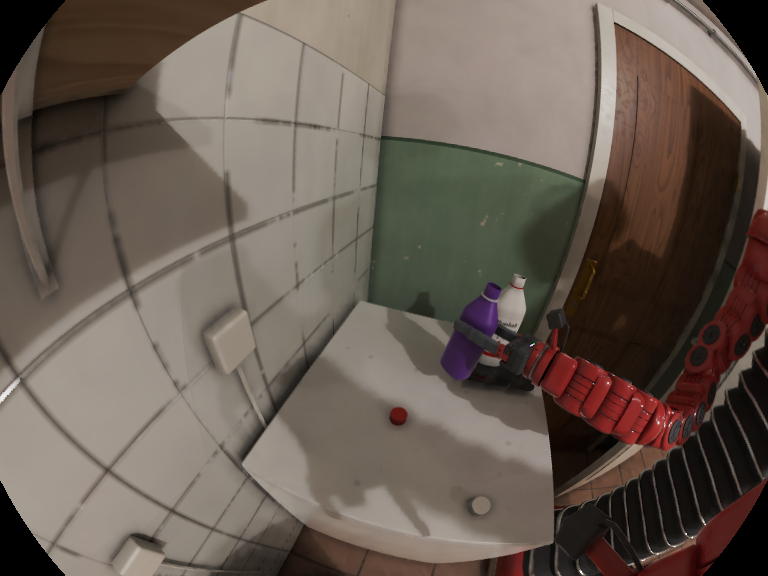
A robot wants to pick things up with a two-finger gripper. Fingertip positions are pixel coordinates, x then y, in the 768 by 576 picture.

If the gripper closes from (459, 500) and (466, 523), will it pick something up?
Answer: No

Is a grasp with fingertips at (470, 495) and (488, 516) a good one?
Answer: Yes

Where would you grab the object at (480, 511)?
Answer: [[469, 495], [484, 519]]

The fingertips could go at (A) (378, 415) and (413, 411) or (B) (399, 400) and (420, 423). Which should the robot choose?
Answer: A

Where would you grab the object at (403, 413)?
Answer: [[383, 415], [410, 421]]

